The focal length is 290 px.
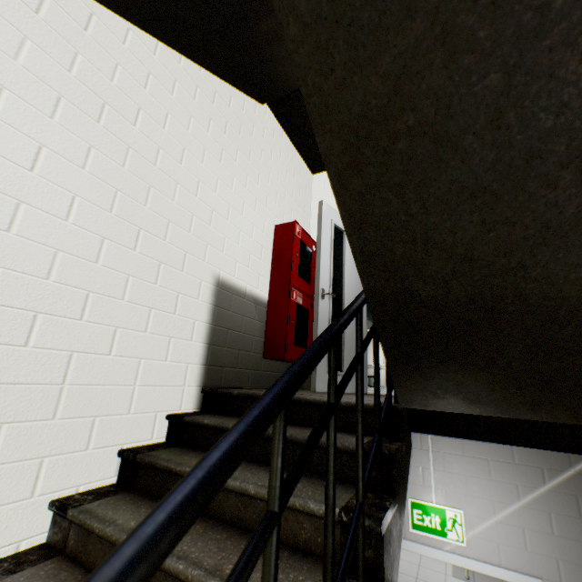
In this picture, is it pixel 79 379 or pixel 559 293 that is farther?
pixel 79 379

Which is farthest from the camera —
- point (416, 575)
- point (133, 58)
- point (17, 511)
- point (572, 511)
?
point (416, 575)

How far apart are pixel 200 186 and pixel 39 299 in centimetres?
148

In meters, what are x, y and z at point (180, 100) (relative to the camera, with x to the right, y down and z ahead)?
(-0.90, -1.55, 2.36)

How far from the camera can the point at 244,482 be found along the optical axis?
1307mm

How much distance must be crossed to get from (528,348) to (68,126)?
2420 mm

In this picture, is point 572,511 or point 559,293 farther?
point 572,511

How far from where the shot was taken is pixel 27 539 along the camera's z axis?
4.33 ft

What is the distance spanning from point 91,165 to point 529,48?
2.01 metres

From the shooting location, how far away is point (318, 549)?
1.10 metres

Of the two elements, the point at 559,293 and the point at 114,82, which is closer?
the point at 559,293

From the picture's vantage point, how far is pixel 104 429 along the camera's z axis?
1.65 meters

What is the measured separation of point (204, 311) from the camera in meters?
2.40

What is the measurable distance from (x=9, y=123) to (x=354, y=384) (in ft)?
10.8

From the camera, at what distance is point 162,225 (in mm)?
2105

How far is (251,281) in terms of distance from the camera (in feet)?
9.93

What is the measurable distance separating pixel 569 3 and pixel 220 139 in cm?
273

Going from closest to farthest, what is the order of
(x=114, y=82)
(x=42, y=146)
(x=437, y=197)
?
(x=437, y=197) → (x=42, y=146) → (x=114, y=82)

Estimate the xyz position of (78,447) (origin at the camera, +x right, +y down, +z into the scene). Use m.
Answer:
(-1.11, 0.82, 1.53)

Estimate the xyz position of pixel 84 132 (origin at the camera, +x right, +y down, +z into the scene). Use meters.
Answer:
(-1.20, -0.92, 1.68)

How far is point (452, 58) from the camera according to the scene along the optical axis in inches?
22.5

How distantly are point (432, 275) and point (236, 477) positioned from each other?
124 centimetres

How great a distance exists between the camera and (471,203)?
74 cm
